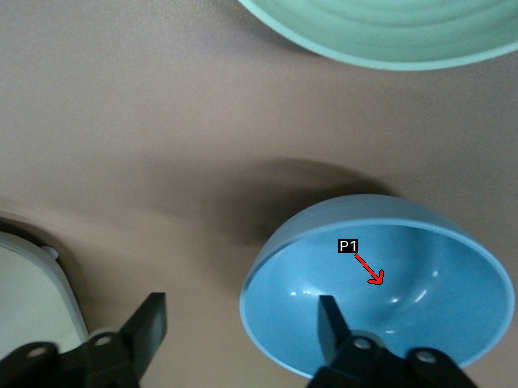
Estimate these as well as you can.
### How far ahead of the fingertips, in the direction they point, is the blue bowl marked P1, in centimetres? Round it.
It's 5 cm.

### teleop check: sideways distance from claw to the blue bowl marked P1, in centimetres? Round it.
It comes to 9 cm right.

